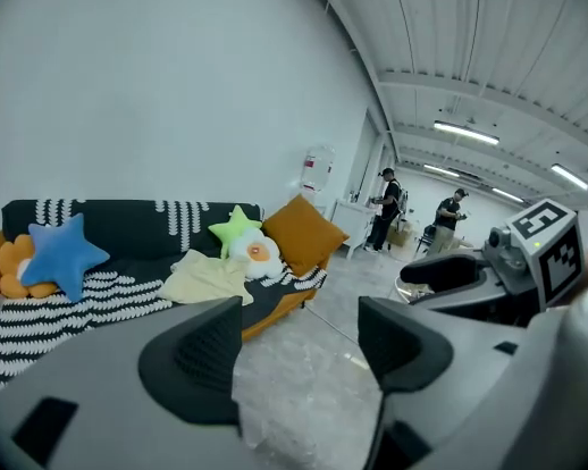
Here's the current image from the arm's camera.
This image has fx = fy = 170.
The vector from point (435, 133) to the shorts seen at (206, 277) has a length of 4419 mm.
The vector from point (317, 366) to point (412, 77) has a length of 3199 mm.
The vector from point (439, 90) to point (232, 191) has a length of 2734 mm.
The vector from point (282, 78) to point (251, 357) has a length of 1806 mm.
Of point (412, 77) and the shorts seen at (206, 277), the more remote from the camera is point (412, 77).
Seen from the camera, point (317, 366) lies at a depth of 857 mm.
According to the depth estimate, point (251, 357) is 810 mm from the camera.
